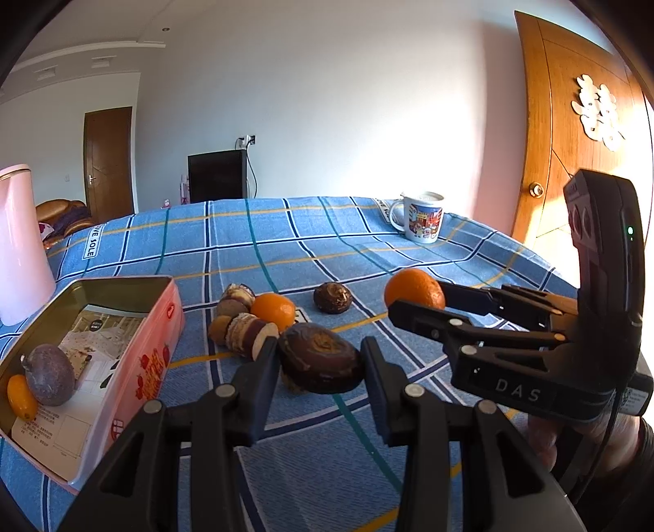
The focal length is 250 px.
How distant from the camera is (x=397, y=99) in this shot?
0.979 meters

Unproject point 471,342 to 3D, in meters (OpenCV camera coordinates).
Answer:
(0.072, 0.030, 0.101)

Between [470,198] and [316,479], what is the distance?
49.07 inches

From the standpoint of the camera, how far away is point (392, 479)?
103 millimetres

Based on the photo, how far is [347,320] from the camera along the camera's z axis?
9.50 inches

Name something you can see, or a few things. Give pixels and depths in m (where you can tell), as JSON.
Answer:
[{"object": "pink tin box", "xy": [139, 360], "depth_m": 0.124}, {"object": "wooden door", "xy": [572, 135]}, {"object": "purple fruit", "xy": [50, 375]}, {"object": "small orange kumquat", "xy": [21, 398]}, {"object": "dark brown round fruit", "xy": [321, 358], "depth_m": 0.102}]

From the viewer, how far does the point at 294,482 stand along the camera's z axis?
3.97 inches

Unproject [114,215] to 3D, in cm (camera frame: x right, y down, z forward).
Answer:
(-341.5, -108.0, 301.5)

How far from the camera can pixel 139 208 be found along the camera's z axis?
330.9 centimetres

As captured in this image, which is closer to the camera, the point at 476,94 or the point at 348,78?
the point at 476,94

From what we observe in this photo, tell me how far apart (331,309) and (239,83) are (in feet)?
6.759

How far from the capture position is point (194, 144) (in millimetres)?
1950

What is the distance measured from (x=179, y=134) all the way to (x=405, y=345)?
2.921m

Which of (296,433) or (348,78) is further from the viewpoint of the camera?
(348,78)

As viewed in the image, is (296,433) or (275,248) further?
(275,248)

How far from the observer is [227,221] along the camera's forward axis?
1.368 ft

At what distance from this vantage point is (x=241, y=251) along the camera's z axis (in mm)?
376

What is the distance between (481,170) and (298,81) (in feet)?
3.915
